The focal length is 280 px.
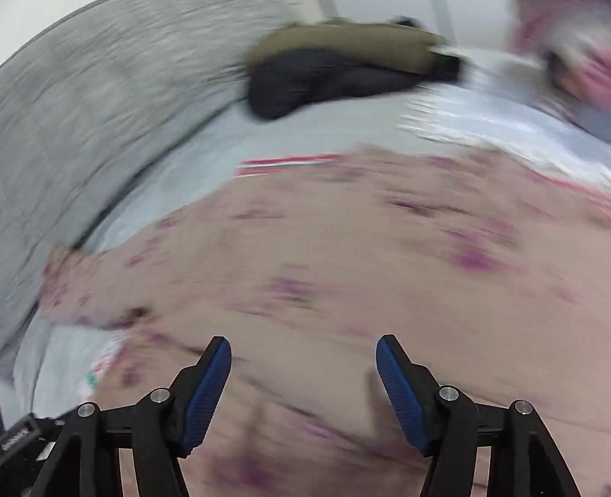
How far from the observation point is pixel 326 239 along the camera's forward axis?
0.25 m

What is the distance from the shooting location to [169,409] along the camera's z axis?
0.216ft

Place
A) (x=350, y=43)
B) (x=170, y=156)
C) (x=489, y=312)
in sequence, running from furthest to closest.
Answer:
1. (x=170, y=156)
2. (x=350, y=43)
3. (x=489, y=312)

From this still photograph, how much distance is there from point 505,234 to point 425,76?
462mm

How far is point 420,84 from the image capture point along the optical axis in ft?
1.60

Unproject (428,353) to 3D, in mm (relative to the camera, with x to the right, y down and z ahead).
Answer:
(82, 69, 161)

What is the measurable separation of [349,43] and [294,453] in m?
0.68

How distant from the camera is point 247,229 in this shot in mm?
291

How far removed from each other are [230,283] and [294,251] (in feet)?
0.22

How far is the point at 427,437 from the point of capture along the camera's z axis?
2.31 inches

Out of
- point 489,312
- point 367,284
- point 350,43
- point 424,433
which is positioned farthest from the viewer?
point 350,43

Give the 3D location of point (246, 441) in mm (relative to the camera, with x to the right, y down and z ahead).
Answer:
(-41, 131, 151)

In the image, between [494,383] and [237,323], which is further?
[237,323]

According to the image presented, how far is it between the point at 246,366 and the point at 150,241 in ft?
0.78

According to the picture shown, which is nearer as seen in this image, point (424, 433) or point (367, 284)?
point (424, 433)

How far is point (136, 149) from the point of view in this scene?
1.882 feet

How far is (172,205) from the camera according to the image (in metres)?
0.46

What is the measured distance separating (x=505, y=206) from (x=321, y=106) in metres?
0.45

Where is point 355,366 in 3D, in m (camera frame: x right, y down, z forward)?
(0.034, 0.079, 0.170)

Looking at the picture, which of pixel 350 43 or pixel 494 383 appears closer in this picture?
pixel 494 383

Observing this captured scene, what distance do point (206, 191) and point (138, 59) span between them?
526 mm

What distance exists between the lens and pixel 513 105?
1.127 feet

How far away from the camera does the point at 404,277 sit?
0.20 m
